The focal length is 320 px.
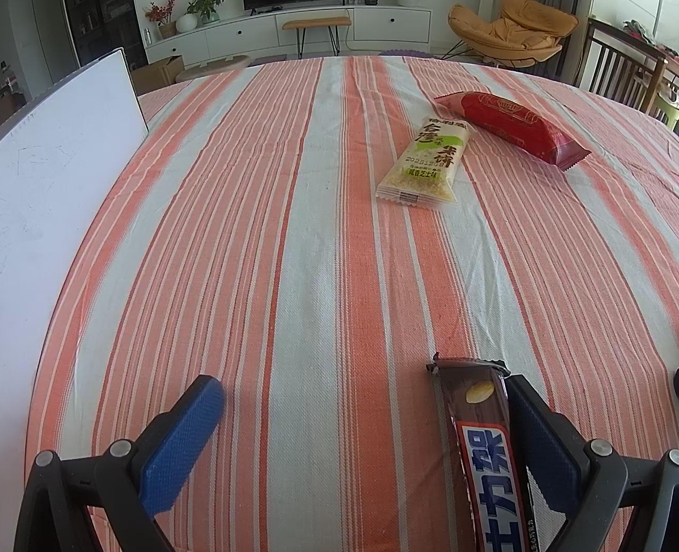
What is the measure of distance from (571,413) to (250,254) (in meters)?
0.158

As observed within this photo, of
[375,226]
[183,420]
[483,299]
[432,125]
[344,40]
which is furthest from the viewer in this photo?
[344,40]

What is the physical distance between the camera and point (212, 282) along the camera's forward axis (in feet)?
0.469

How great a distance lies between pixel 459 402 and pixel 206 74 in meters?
2.526

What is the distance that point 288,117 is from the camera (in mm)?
242

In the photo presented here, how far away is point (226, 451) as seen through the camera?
0.318 ft

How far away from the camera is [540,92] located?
0.998 ft

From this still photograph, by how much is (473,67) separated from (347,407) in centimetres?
44.2

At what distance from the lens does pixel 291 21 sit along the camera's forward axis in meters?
1.817

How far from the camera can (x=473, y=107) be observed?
215mm

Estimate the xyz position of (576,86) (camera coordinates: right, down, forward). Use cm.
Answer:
(157.5, -132.0, 146.5)

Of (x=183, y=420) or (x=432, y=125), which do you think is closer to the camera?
(x=183, y=420)

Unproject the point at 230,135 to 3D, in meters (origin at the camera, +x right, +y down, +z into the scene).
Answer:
(-0.088, -0.112, 0.231)

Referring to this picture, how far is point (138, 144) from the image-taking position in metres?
0.242

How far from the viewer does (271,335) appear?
12.5 centimetres

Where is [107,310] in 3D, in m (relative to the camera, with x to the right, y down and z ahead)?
(-0.121, 0.017, 0.136)

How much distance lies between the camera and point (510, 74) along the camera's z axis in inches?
13.44

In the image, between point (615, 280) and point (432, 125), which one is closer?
point (615, 280)

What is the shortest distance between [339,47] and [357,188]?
2.499 metres

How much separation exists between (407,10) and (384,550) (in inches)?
106.77

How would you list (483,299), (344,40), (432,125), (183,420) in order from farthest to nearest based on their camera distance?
(344,40) → (432,125) → (483,299) → (183,420)

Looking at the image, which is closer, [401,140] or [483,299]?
[483,299]

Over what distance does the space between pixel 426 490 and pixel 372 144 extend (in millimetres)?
201
